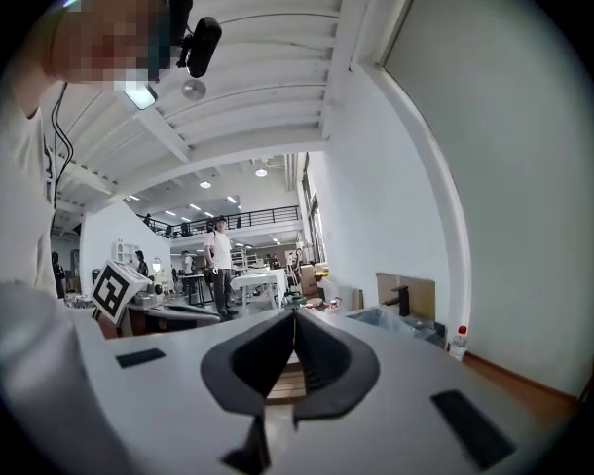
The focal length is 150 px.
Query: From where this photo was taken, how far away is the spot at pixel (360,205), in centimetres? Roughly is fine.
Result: ~135 centimetres
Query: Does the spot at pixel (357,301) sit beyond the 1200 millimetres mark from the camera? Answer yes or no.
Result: yes
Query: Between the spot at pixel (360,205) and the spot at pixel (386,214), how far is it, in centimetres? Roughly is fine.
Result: ~40 centimetres
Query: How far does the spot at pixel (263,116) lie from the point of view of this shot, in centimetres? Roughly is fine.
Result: ~149 centimetres
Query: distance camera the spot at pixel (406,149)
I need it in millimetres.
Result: ~644 millimetres
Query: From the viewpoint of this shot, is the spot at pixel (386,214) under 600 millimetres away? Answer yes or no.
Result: no
